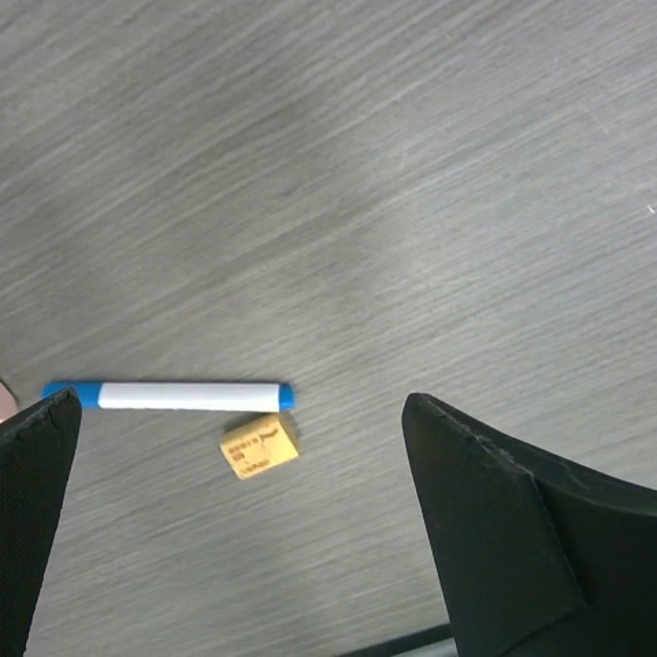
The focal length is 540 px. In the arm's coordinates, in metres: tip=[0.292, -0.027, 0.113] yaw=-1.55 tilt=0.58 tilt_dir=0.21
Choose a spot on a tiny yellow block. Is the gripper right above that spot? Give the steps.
Tiny yellow block: at (259, 445)
Going straight down, the gripper lands at: (274, 306)
Offset right in the picture ≈ -0.005 m
Offset up in the picture ≈ -0.065 m
Picture right, in the arm's axes = (cos(yaw), sin(yaw)) = (cos(-1.55), sin(-1.55)) = (0.021, -1.000)
Picture up, in the arm's axes = (-sin(yaw), cos(yaw)) = (1.000, 0.021)
Move = offset right · picture right + offset up · picture up = -0.005 · (0.021, -1.000) + (-0.065) · (1.000, 0.021) = (-0.065, 0.004) m
Target = tip + move = (0.292, -0.027) + (-0.065, 0.004) = (0.227, -0.023) m
Length of the move = √((-0.065)² + 0.004²) = 0.065 m
Lined up (within 0.02 m)? 0.065 ≥ 0.02, so no
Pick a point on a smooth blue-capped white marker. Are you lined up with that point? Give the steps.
Smooth blue-capped white marker: at (247, 397)
Going straight down, the gripper lands at: (274, 306)
Offset right in the picture ≈ -0.012 m
Offset up in the picture ≈ -0.043 m
Picture right, in the arm's axes = (cos(yaw), sin(yaw)) = (cos(-1.55), sin(-1.55)) = (0.021, -1.000)
Picture up, in the arm's axes = (-sin(yaw), cos(yaw)) = (1.000, 0.021)
Move = offset right · picture right + offset up · picture up = -0.012 · (0.021, -1.000) + (-0.043) · (1.000, 0.021) = (-0.043, 0.011) m
Target = tip + move = (0.292, -0.027) + (-0.043, 0.011) = (0.249, -0.016) m
Length of the move = √((-0.043)² + 0.011²) = 0.044 m
Lined up (within 0.02 m)? 0.044 ≥ 0.02, so no
